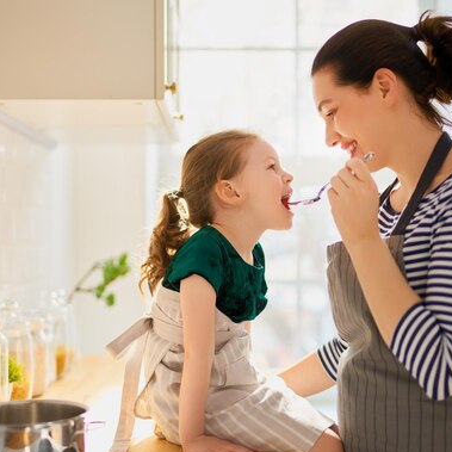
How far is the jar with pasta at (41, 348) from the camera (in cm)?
182.0
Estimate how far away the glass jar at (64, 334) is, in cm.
207.2
